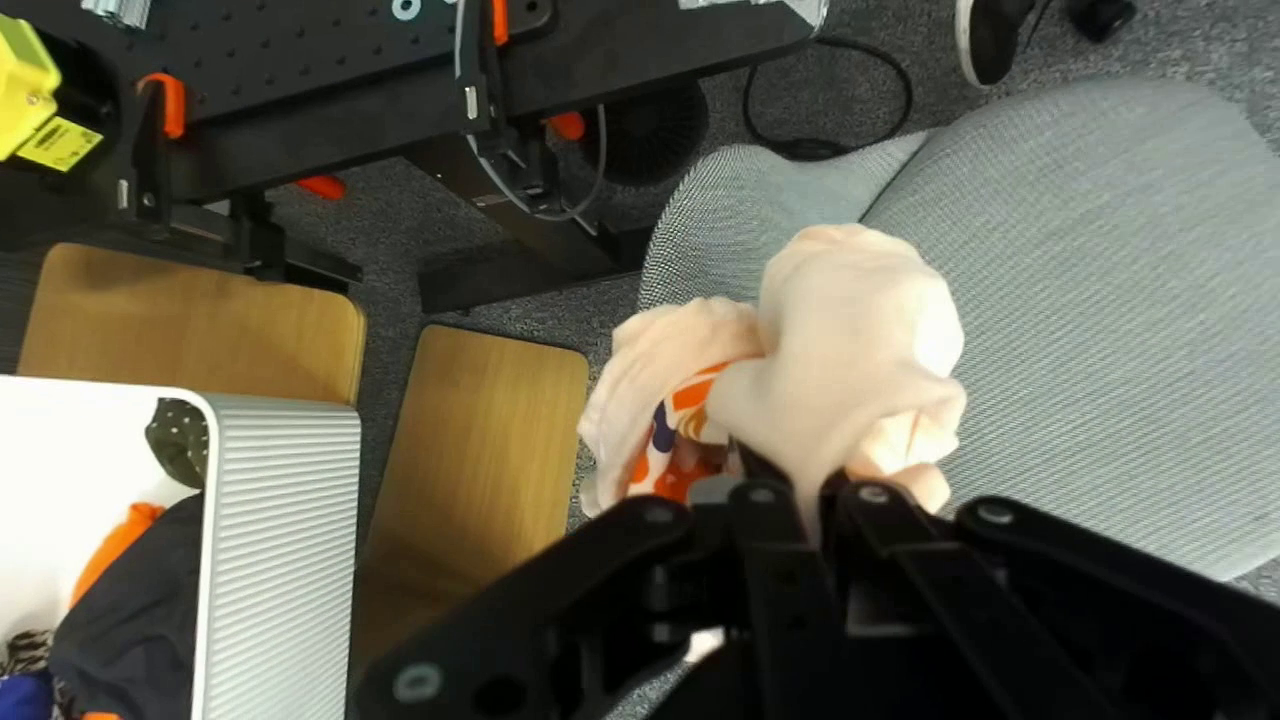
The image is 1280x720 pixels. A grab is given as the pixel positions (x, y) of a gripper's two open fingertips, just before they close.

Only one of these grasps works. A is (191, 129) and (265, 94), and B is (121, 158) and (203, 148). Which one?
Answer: B

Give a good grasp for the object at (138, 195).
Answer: [[200, 75], [254, 149]]

